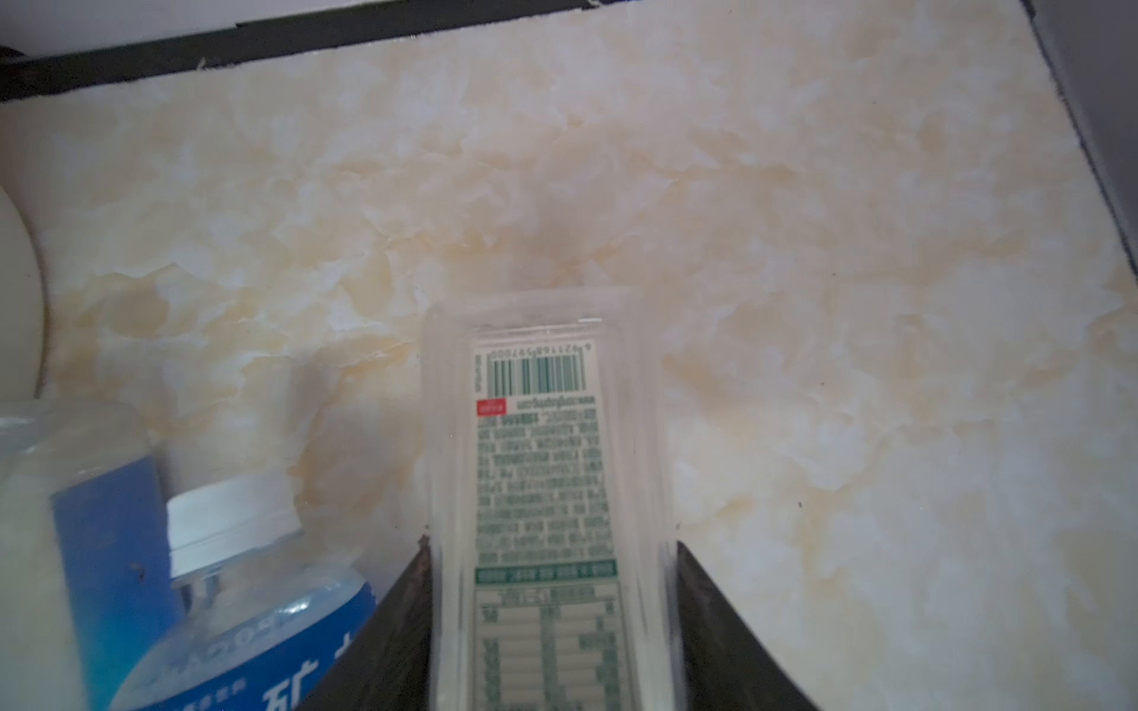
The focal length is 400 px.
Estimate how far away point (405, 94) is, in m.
0.184
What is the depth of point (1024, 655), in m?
0.150
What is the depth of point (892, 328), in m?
0.169
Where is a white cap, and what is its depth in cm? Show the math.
Location: (231, 516)
Edge pixels: (214, 483), (238, 554)
Span in the image = √((238 − 214)² + (554 − 483)²) = 75 px
True span ≈ 2.1 cm
Depth = focal length × true span / span in the image = 400 × 2.1 / 75 = 11.2 cm
